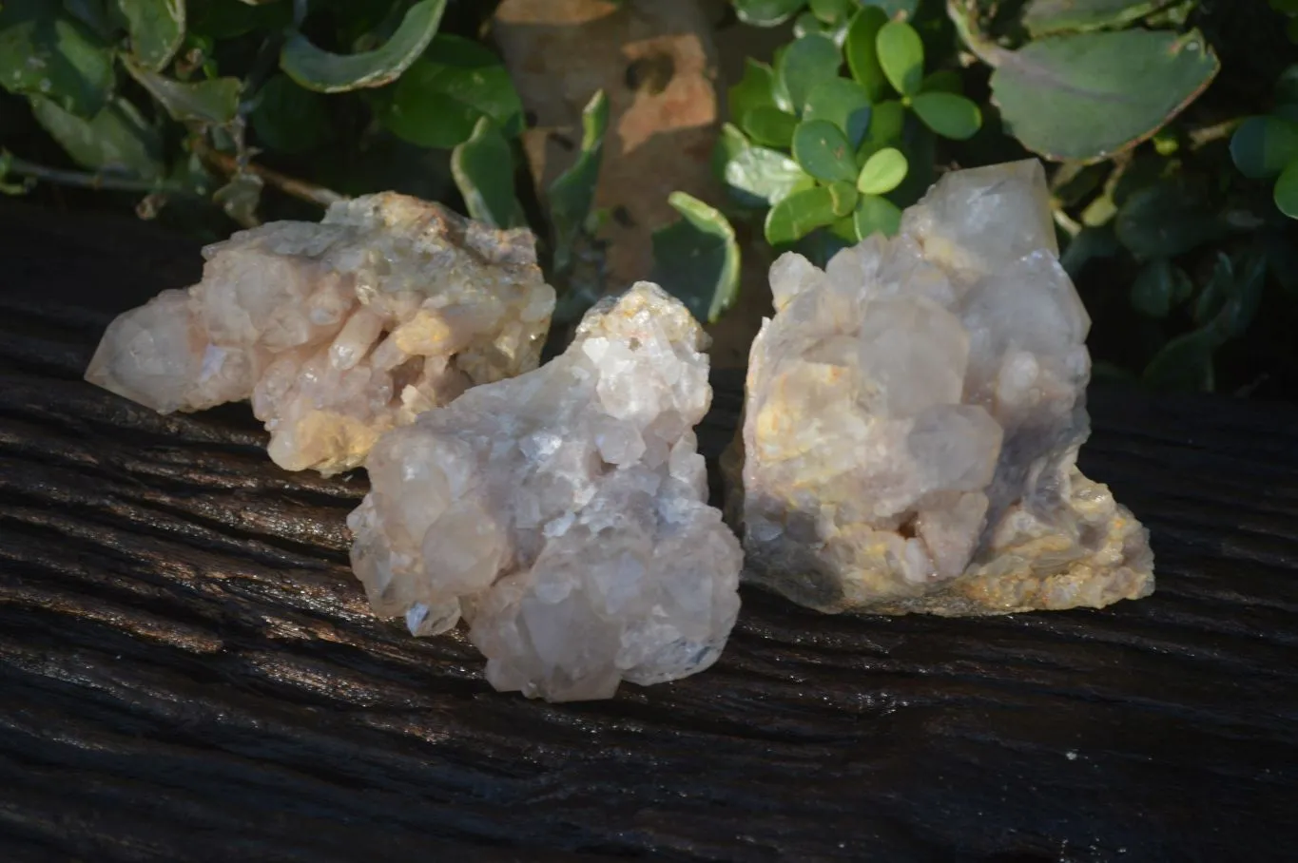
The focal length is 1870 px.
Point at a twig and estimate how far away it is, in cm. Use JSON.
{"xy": [267, 177], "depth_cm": 43.9}
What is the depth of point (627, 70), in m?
0.456
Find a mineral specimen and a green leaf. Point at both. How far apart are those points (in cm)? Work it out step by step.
Mineral specimen: pixel (335, 325), depth: about 35.6 cm
Green leaf: pixel (1098, 88), depth: about 39.1 cm
Difference in the image plane: about 16.3 cm
Depth difference = 39.1 - 35.6 = 3.5 cm
Distance = sqrt(difference in the image plane^2 + depth difference^2) = sqrt(16.3^2 + 3.5^2) = 16.7 cm
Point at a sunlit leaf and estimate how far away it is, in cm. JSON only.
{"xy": [579, 181], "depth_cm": 41.0}
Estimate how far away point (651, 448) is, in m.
0.335
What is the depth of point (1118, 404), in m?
0.396
